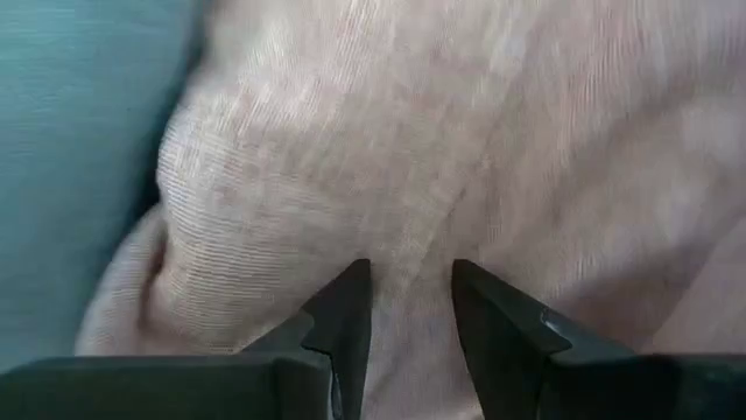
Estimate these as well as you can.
Compute the depth of the pink cloth located at (408, 286) in camera coordinates. Use a full sentence.
Answer: The pink cloth located at (408, 286) appears at a camera distance of 11.0 centimeters.
In gripper terms, how much left/right and up/down until the tool tip points at the pink cloth located at (408, 286)? Use a full sentence.
Answer: Centering the claw on the pink cloth located at (408, 286) means moving it 0.1 centimeters to the left and 0.2 centimeters down.
